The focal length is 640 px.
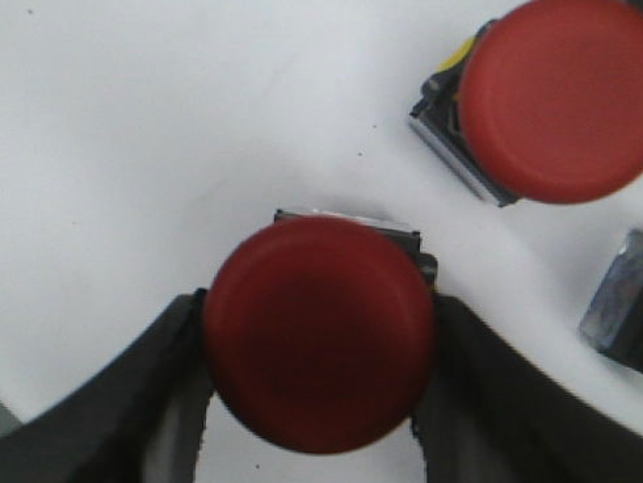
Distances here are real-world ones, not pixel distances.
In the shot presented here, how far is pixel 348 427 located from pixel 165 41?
0.449 ft

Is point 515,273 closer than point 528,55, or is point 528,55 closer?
point 528,55

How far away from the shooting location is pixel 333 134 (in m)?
0.196

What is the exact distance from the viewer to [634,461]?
66mm

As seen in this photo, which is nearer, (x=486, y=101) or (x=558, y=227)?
(x=486, y=101)

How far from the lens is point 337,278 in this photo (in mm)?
107

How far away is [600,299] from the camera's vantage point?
0.195m

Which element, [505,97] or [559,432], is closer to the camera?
[559,432]

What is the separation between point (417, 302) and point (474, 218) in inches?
3.83

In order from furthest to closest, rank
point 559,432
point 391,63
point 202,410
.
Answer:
1. point 391,63
2. point 202,410
3. point 559,432

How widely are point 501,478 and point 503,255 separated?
131 mm

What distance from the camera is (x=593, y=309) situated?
196 mm

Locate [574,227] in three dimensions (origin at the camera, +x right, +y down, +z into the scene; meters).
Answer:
(0.076, -0.004, 0.197)

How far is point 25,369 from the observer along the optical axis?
207 mm

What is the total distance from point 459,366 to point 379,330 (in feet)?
0.059

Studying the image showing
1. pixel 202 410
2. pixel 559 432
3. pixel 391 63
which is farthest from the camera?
pixel 391 63

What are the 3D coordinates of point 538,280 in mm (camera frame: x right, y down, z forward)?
(66, 12, 199)

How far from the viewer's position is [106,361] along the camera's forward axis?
0.206 meters

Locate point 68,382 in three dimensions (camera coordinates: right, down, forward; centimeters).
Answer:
(-7.9, 4.4, 20.7)

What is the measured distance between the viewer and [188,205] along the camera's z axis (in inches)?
7.89

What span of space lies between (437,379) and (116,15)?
0.153 m

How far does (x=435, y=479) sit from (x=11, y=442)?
0.216 feet

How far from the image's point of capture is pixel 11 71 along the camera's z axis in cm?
19.8
